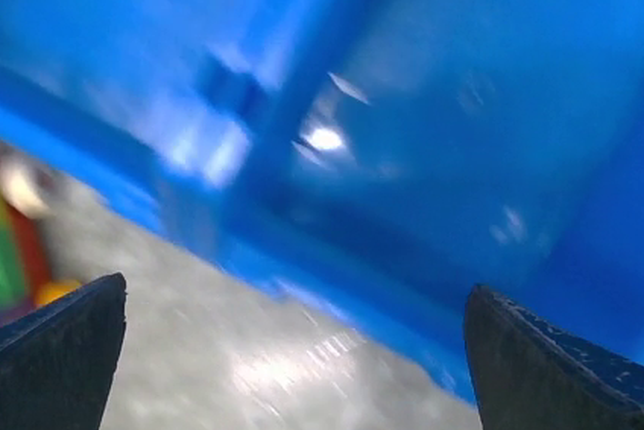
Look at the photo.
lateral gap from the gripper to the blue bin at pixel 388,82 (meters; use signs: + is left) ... -0.037
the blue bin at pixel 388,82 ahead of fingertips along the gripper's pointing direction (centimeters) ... 14.2
